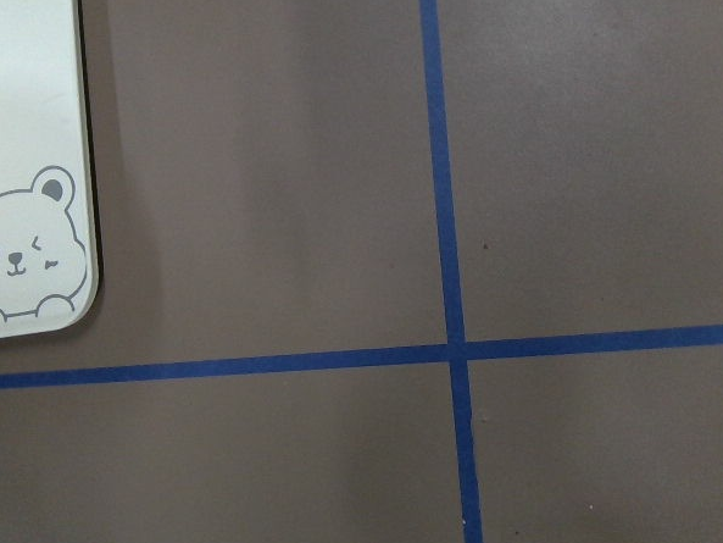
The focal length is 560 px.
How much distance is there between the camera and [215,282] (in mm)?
357

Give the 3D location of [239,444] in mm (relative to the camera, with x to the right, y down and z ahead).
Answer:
(-74, 106, 347)

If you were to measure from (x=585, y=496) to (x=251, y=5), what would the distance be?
0.351 meters

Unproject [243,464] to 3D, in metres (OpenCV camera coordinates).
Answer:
(-0.072, 0.117, 0.346)

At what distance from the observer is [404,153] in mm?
330

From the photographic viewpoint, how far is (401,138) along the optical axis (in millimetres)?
331

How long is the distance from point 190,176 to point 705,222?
0.984 feet

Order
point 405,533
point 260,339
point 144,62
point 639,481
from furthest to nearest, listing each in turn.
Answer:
point 144,62 → point 260,339 → point 405,533 → point 639,481

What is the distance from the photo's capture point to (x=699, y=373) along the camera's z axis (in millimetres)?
284

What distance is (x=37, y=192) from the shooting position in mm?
394

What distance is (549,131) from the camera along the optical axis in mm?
309

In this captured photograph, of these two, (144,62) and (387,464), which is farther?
(144,62)

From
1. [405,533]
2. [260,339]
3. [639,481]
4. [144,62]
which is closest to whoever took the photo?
[639,481]

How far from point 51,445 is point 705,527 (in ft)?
1.293

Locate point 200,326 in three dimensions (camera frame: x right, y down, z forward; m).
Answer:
(-0.102, 0.035, 0.358)

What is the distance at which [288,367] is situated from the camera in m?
0.342

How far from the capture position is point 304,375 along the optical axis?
339mm

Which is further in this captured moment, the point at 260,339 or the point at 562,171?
the point at 260,339

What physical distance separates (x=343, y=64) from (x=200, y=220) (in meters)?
0.132

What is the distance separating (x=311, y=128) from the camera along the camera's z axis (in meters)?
0.346

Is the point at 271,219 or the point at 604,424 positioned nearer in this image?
the point at 604,424

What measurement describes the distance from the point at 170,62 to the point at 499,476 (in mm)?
328

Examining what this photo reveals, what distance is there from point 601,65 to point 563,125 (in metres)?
0.038
